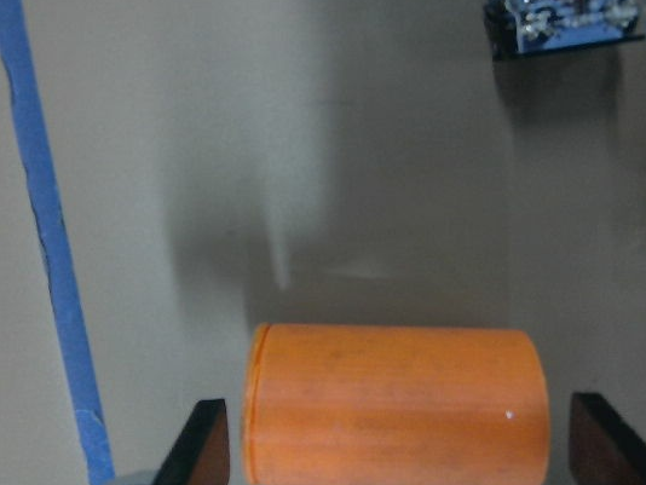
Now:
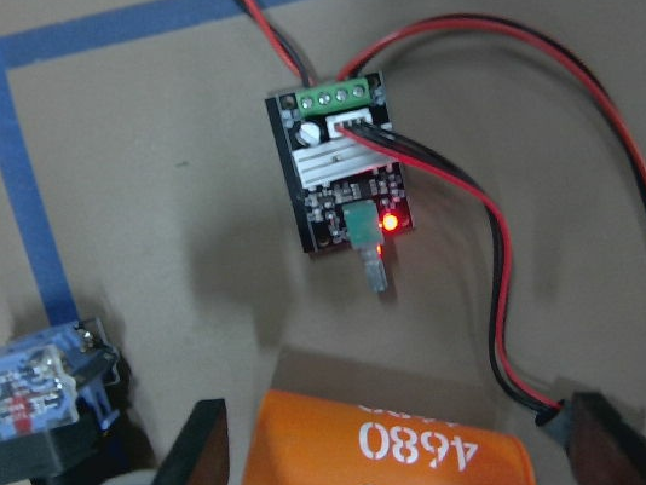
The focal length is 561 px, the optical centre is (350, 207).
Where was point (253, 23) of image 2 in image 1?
out of view
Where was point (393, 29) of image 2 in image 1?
out of view
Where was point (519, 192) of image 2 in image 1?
out of view
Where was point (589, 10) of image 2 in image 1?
out of view
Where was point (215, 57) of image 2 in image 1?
out of view
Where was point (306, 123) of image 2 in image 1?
out of view
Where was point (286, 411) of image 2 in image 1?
moved
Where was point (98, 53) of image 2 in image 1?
out of view
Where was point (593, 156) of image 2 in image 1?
out of view
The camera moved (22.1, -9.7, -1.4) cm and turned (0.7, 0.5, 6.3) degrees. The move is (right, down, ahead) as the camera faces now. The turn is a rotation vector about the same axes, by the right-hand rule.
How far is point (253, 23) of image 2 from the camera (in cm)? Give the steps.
Match in image 1: out of view, so can't triangulate
Depth by eye ~ 16.9 cm
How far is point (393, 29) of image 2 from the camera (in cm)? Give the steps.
Match in image 1: out of view, so can't triangulate
Depth by eye ~ 17.0 cm
